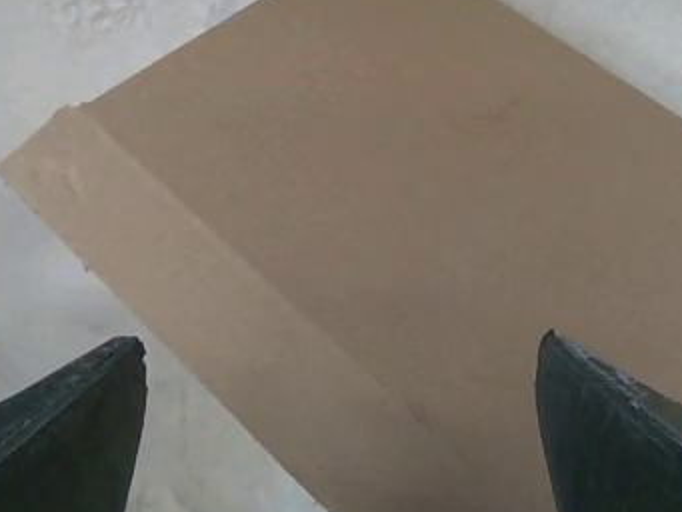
In this photo, of the flat brown lid @ (449, 227) and the spot at (129, 385), the one closer to the camera is the spot at (129, 385).
The spot at (101, 31) appears at a camera distance of 372 mm.
Comparing the spot at (395, 295) with the spot at (463, 49), the nearer to the camera is the spot at (395, 295).
